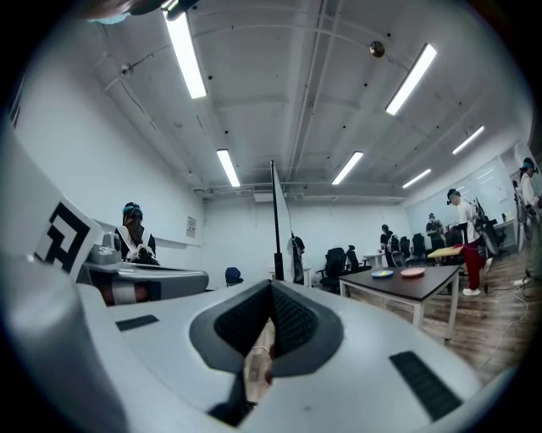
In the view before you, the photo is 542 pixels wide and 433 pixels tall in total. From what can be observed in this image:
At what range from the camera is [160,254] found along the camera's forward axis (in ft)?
7.024

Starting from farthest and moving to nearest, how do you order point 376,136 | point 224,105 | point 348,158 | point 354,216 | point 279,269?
1. point 354,216
2. point 348,158
3. point 376,136
4. point 224,105
5. point 279,269

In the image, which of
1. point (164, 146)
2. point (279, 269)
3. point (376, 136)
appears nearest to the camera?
point (279, 269)

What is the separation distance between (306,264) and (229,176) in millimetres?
3128

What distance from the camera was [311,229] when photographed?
153.09 inches

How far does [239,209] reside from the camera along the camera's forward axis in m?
4.185

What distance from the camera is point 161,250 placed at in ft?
7.175

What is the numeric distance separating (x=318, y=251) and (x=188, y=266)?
3.751m

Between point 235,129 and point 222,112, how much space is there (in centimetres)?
42.1

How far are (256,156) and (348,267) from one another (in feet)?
13.216

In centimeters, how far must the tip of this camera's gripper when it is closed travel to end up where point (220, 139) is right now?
293.2

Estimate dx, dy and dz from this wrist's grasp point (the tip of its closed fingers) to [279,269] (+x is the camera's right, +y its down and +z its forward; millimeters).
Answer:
(38, 188, 465)

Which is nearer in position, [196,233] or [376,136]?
[376,136]

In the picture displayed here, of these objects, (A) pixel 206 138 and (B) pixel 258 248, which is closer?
(A) pixel 206 138

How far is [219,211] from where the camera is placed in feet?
13.537

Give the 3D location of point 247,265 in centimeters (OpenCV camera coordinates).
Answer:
(-74.3, 143.1, 368.8)

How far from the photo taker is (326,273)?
2.803m

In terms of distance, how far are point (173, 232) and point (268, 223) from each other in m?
2.694

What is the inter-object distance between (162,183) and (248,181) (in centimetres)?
239.6

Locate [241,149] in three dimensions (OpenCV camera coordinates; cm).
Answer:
(-69.7, -156.4, 267.3)

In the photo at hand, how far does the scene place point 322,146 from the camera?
2.829m

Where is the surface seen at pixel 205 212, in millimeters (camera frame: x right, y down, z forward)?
(-2295, -173, 4091)

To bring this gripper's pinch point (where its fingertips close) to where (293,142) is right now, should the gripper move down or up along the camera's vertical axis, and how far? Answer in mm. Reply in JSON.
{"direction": "up", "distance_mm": 1649}

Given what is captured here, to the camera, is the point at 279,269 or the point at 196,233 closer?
the point at 279,269

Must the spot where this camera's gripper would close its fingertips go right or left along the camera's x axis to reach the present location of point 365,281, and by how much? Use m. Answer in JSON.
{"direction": "right", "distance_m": 1.041}

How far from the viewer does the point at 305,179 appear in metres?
4.064

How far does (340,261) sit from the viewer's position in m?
2.630
